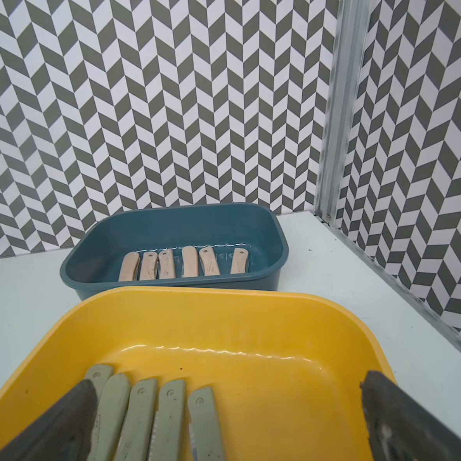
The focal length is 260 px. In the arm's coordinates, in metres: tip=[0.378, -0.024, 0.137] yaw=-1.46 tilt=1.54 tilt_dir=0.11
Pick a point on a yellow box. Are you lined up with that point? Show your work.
Yellow box: pixel (223, 307)
Where the gripper would land if lowered vertically: below the picture
Error right in the picture ~ 0.009 m
Error up in the picture ~ 0.105 m
Picture right, in the arm's axes = (cos(yaw), sin(yaw)) = (cos(-1.46), sin(-1.46)) = (0.111, -0.994)
Picture up, in the arm's axes = (-sin(yaw), cos(yaw)) = (0.994, 0.111)
Move = error right * picture right + error up * picture up = 0.009 * (0.111, -0.994) + 0.105 * (0.994, 0.111) = (0.105, 0.003) m
Goal = tip + move = (0.378, -0.024) + (0.105, 0.003) = (0.483, -0.021) m
Distance to move = sqrt(0.105**2 + 0.003**2) = 0.105 m
Lined up (within 0.02 m)? 0.105 >= 0.02, so no
